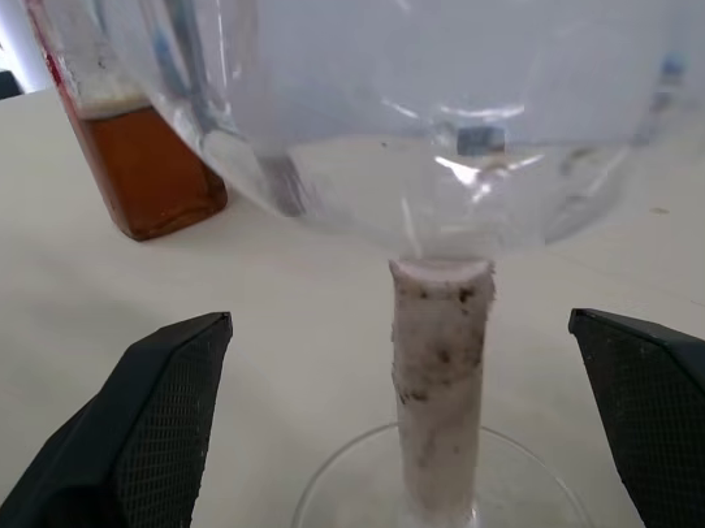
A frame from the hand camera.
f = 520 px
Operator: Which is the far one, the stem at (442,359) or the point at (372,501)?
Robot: the point at (372,501)
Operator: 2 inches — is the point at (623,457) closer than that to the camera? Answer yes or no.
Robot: no
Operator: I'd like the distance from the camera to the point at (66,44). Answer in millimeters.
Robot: approximately 218 millimeters
